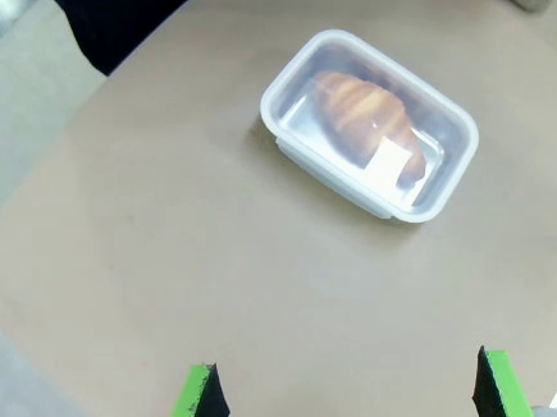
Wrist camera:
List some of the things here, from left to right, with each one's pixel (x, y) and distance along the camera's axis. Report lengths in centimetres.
1. clear plastic food container: [357, 120]; 43.8 cm
2. croissant: [360, 114]; 43.7 cm

